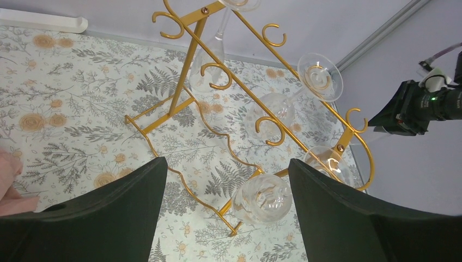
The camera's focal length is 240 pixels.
Operator: Drag the pink fabric garment @ (14, 204) horizontally toward the nearest side edge of the frame. Which of its sides is at the front, right or left?
Robot: left
Operator: Would shoving the pink fabric garment @ (14, 204) rightward bring it closer to the middle of the picture?
Robot: yes
